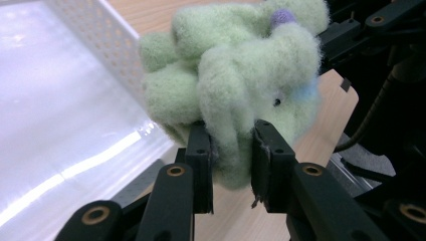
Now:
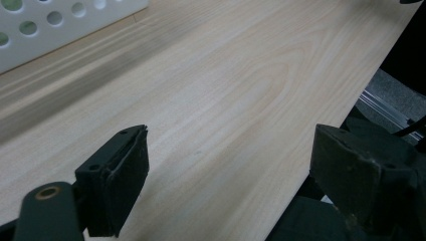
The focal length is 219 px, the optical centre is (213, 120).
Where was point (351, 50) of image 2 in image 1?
hidden
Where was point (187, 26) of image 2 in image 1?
hidden
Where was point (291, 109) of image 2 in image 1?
[264, 227]
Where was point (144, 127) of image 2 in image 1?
on the gripper
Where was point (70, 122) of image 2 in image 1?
out of view
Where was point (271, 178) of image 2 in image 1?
out of view
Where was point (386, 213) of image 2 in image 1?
on the gripper
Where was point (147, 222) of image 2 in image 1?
out of view
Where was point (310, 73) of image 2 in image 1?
hidden
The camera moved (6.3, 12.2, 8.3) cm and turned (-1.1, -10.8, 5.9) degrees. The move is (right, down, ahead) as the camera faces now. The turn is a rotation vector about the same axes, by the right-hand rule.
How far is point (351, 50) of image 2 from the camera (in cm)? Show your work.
Same point in image 1: hidden, so can't triangulate
Depth by eye ≈ 21.4 cm
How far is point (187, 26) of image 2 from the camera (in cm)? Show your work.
Same point in image 1: hidden, so can't triangulate
Depth by eye ≈ 18.2 cm
